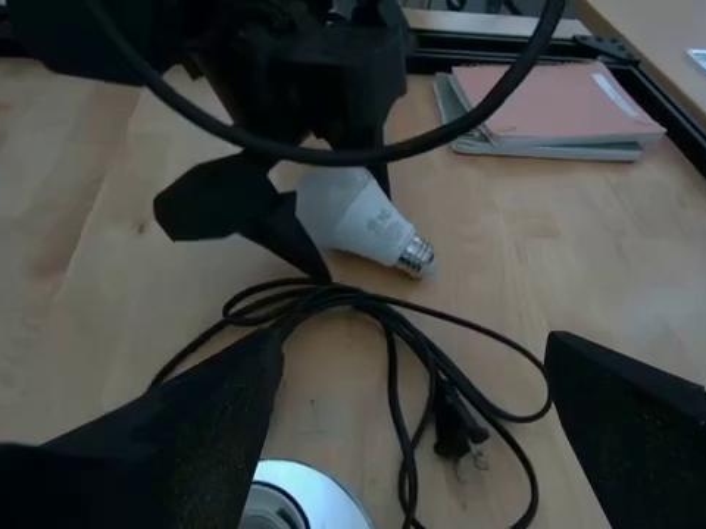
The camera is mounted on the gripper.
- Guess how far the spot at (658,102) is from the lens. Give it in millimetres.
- Approximately 477 millimetres
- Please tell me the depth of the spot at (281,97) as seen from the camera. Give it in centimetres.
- Approximately 24 centimetres
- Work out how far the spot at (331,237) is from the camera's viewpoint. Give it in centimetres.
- Approximately 29 centimetres
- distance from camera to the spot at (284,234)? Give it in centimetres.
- Approximately 26 centimetres
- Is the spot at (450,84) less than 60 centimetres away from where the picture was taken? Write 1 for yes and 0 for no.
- 1
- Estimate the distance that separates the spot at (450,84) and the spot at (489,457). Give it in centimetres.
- Approximately 37 centimetres
